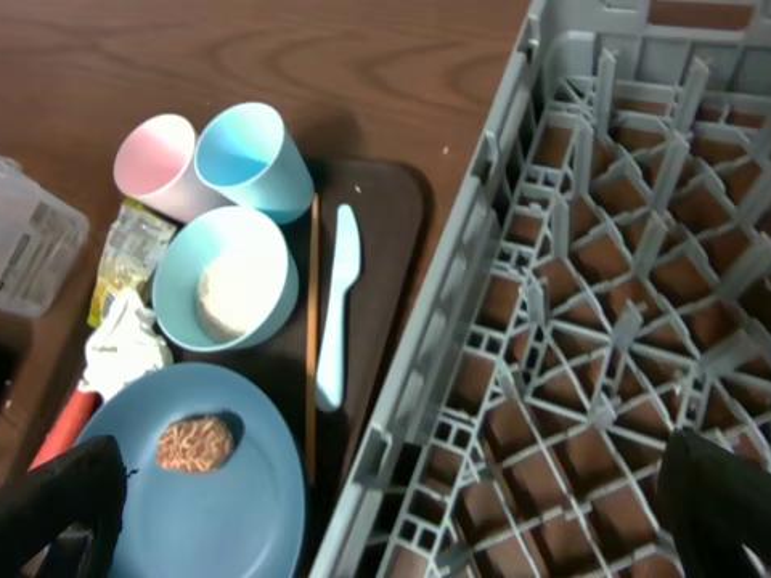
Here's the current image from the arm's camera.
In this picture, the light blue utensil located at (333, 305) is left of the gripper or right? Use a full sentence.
Horizontally, the light blue utensil located at (333, 305) is offset from the gripper to the left.
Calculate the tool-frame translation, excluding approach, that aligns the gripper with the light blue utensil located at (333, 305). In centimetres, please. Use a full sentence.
The sideways and vertical offset from the gripper's axis to the light blue utensil located at (333, 305) is 5.1cm left and 11.4cm down.
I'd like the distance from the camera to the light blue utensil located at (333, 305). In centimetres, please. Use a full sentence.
The camera sees the light blue utensil located at (333, 305) at a depth of 41.3cm.
